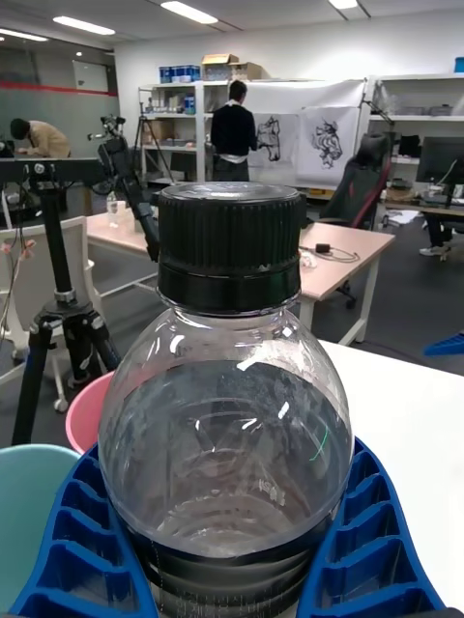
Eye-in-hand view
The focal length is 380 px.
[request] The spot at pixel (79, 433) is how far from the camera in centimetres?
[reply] 40.7 cm
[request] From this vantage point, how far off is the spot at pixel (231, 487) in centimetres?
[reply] 11.0 cm
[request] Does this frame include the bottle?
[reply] yes
